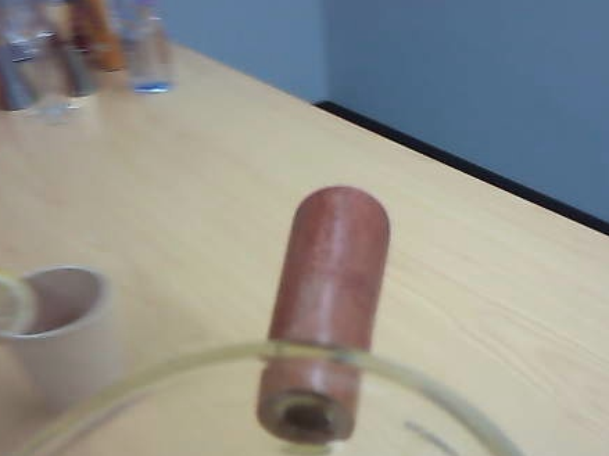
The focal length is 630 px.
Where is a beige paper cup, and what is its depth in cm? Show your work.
Location: (68, 352)
Edges: (36, 272), (95, 391)
Span in pixels = sqrt((95 - 36)^2 + (391 - 272)^2) = 133 px
Physical span ≈ 9.1 cm
Distance from the camera = focal length * physical span / span in pixels = 630 * 9.1 / 133 = 43.1 cm
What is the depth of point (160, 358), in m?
0.503
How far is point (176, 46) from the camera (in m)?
1.116
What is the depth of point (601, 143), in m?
1.789
